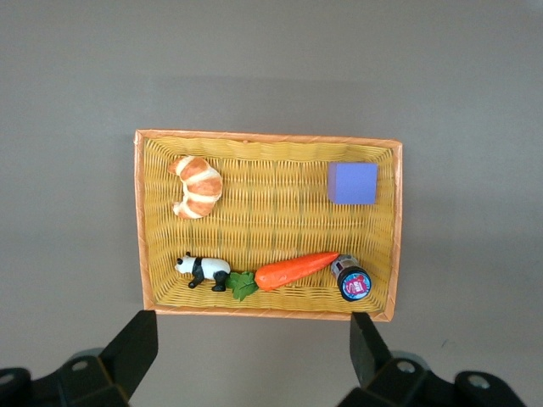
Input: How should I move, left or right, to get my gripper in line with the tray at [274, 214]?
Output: Right
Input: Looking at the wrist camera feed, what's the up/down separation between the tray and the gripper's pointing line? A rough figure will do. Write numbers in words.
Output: Up: sixteen millimetres
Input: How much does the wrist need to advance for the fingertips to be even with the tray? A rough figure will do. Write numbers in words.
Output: Three hundred ninety-two millimetres
